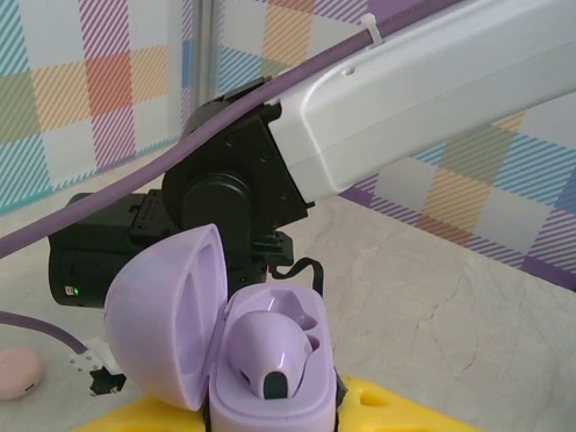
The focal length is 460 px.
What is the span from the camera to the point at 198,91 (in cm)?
89.3

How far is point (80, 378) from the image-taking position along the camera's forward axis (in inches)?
15.96

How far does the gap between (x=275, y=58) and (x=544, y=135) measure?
44.6 cm

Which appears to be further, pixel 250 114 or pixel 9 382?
pixel 9 382

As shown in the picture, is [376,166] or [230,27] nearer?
[376,166]

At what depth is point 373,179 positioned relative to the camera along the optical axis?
0.81 metres

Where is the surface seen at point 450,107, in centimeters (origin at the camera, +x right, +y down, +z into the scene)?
(7.3, -4.9, 21.0)

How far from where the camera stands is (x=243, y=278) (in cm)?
26.3

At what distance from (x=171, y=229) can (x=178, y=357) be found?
19.5cm

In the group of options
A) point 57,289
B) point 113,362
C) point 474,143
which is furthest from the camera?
point 474,143

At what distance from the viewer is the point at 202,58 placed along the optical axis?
2.811 feet

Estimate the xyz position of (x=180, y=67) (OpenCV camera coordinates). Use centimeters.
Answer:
(-20.0, -27.5, 84.9)

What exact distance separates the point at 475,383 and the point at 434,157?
0.38 meters

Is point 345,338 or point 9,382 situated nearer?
point 9,382

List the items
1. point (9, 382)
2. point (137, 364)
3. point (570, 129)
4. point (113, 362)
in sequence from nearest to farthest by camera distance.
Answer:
point (137, 364) < point (113, 362) < point (9, 382) < point (570, 129)

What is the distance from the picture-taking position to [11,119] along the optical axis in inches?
23.30

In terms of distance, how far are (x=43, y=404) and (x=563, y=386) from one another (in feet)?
1.70

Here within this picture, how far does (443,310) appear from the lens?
56.2cm

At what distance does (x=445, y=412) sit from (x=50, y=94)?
2.087 ft

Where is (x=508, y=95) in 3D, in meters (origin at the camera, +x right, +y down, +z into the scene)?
(0.098, -0.054, 0.208)

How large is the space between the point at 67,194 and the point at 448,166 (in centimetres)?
58.3

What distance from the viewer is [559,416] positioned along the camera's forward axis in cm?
45.1

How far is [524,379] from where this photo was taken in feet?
1.60
